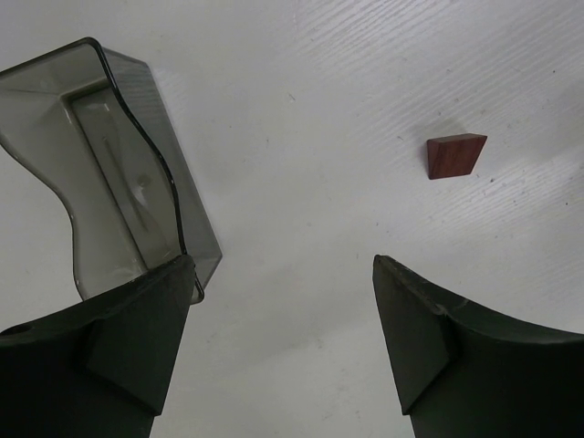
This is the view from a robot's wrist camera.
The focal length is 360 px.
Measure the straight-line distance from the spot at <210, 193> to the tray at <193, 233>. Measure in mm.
Approximately 41 millimetres.
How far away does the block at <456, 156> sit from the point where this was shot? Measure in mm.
232 millimetres from the camera.
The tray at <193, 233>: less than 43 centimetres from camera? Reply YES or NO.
YES
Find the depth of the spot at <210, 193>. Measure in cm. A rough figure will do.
That's 27 centimetres.
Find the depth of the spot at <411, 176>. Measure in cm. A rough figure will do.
That's 26 centimetres.
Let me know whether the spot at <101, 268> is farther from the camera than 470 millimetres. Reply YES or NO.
NO
